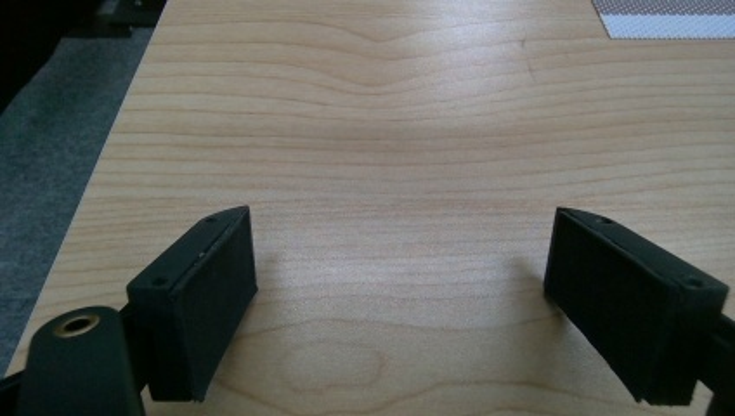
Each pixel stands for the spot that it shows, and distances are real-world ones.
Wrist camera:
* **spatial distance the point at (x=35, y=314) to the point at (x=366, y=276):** 9 centimetres
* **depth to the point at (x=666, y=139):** 13 centimetres
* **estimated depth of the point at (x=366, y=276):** 10 centimetres
